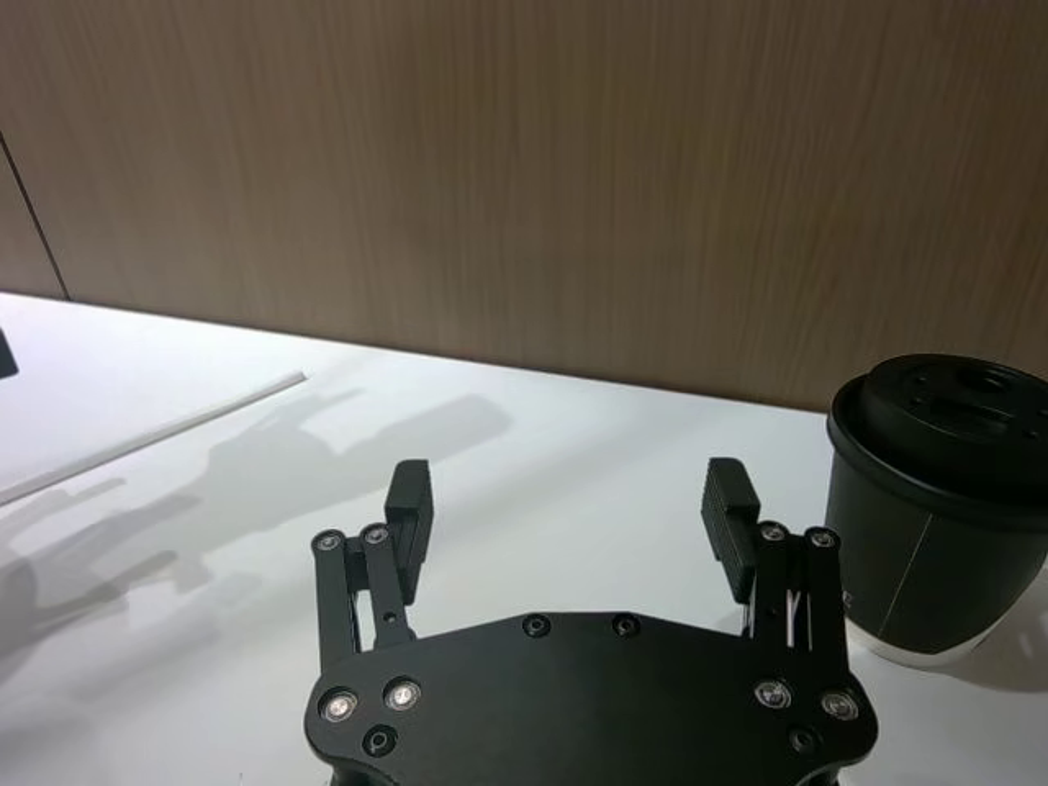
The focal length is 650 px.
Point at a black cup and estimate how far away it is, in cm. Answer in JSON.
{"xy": [937, 508], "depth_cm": 20.3}
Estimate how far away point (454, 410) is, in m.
0.430
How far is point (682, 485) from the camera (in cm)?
36.5
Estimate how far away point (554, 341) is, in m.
0.451
